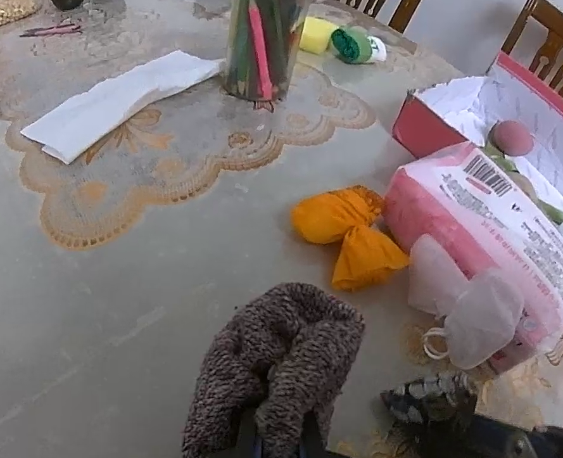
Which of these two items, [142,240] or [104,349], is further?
[142,240]

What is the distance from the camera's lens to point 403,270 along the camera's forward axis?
0.794ft

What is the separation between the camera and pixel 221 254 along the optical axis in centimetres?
22.4

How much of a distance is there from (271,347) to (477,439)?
10.9 centimetres

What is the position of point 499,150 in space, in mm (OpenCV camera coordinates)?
(233, -98, 371)

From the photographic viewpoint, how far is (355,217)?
0.225 meters

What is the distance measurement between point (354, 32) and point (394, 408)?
1.319 feet

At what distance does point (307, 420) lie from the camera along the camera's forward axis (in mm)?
98

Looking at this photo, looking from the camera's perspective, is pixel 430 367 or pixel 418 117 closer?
pixel 430 367

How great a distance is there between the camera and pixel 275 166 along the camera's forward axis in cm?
28.2

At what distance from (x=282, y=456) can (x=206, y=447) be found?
0.086 feet

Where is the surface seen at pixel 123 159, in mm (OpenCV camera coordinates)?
(-112, -54, 263)

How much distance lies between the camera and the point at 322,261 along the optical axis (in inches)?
9.24

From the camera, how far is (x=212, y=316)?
199mm

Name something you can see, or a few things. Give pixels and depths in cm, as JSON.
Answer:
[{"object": "pink ball", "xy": [514, 136], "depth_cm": 35.6}]

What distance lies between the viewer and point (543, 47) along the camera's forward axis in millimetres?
803

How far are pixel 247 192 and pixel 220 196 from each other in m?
0.018
